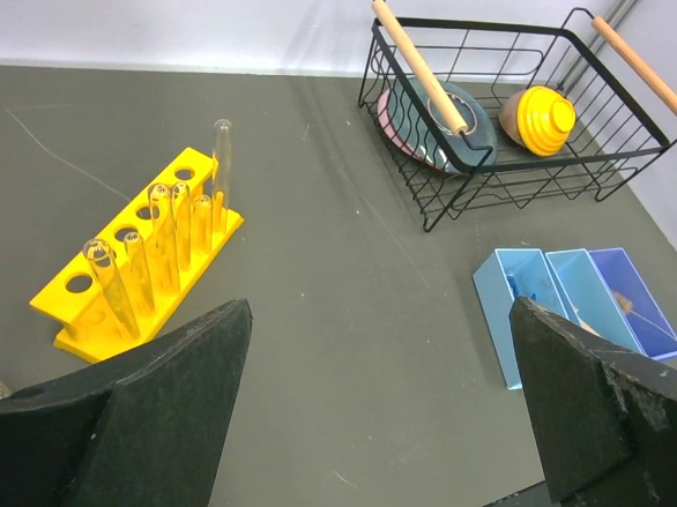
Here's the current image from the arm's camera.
Prompt: Distance, please: fingertips to the tube at (98, 253). Give it in cm. Number only.
Response: 30.9

